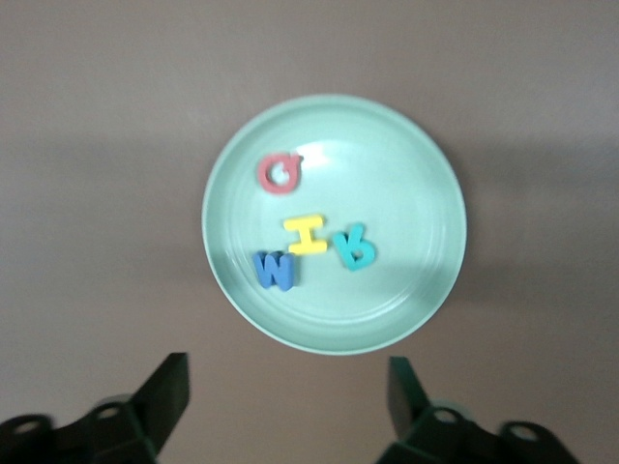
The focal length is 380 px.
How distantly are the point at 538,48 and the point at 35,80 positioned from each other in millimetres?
395

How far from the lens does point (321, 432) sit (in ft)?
1.18

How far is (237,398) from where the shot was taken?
0.37 metres

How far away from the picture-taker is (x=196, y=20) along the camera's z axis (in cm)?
28.3

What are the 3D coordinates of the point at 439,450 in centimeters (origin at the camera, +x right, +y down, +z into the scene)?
(3.1, 5.2, 9.0)

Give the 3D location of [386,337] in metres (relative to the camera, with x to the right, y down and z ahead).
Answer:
(0.058, 0.080, 0.295)

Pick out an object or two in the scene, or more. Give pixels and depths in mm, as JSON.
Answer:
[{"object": "teal letter", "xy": [355, 248], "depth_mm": 292}, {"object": "blue letter", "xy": [276, 270], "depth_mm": 310}, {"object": "yellow letter", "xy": [308, 235], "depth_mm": 298}, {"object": "red letter", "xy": [280, 174], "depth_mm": 297}]

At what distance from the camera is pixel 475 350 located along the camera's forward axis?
1.021 feet

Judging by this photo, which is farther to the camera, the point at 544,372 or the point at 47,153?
the point at 47,153

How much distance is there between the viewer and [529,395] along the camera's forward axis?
313mm

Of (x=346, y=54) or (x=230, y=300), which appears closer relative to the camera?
(x=346, y=54)

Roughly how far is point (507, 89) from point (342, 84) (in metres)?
0.12

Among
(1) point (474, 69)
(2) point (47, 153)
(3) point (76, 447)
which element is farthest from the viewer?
(2) point (47, 153)

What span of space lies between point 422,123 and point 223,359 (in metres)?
0.27

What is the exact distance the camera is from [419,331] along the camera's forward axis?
0.32 metres

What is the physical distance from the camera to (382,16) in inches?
10.29

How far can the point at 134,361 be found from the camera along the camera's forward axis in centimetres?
37.6

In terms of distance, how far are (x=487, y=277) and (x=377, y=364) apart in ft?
0.39
